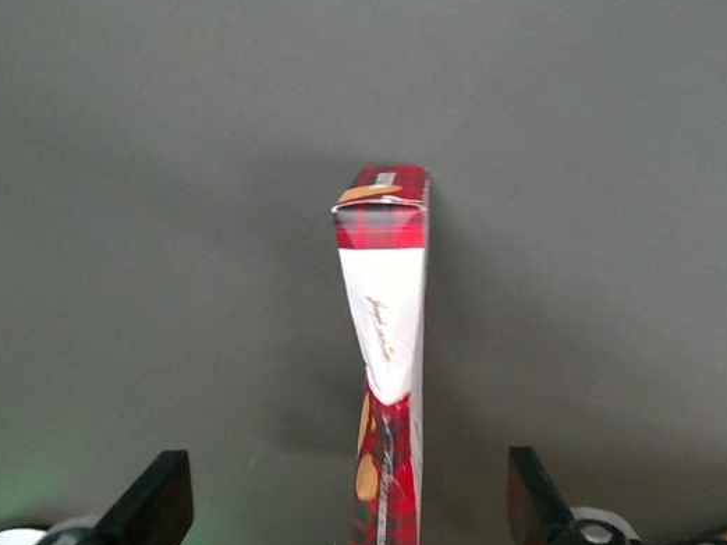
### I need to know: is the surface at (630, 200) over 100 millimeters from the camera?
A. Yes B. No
A

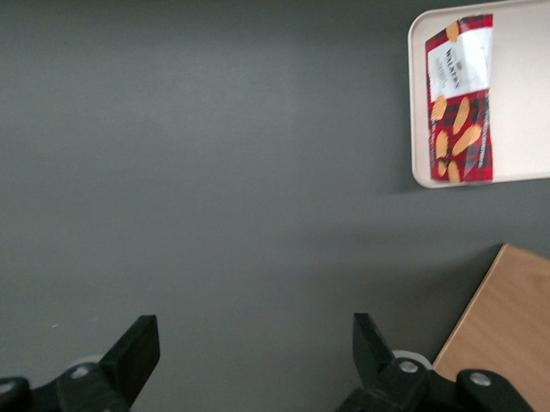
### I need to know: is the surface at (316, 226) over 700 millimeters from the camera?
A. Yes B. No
B

